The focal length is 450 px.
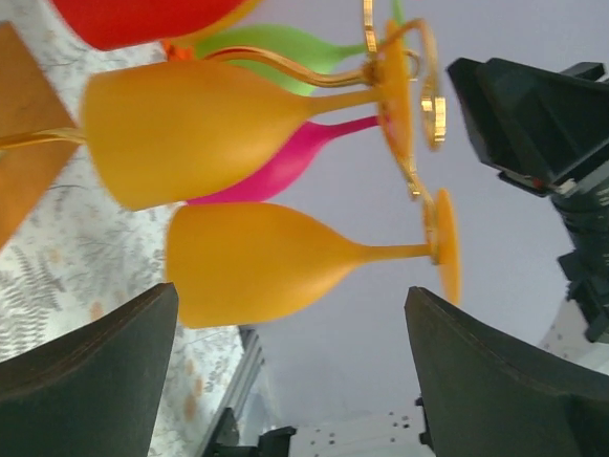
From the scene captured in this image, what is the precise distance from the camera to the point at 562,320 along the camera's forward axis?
1.383 feet

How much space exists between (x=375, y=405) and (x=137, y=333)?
0.959 metres

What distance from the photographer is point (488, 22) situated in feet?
2.278

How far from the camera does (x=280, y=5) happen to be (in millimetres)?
726

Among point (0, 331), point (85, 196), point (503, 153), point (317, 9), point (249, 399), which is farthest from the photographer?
point (249, 399)

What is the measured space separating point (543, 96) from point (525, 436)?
0.839 feet

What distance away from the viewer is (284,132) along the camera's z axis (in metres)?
0.257

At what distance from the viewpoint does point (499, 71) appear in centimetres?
27.0

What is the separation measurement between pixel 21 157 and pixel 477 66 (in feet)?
1.180

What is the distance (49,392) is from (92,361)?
0.049 ft

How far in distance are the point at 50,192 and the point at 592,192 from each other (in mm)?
458

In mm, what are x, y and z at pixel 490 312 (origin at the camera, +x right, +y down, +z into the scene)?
(354, 161, 859)

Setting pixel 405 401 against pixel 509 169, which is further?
pixel 405 401

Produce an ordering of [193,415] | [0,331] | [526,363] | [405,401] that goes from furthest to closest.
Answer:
[405,401]
[193,415]
[0,331]
[526,363]

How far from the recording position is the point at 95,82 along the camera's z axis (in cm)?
24.5

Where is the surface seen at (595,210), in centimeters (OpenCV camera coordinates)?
(20.5, -1.3, 31.7)

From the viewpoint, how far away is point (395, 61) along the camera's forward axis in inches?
9.17

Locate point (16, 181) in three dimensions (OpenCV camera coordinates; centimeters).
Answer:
(-23.7, -3.8, 36.5)

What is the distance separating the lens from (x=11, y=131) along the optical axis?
365 millimetres

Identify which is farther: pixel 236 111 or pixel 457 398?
pixel 236 111

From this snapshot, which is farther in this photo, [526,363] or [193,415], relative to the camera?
[193,415]

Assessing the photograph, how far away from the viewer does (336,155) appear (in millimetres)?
797

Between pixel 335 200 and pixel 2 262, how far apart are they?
0.559 metres
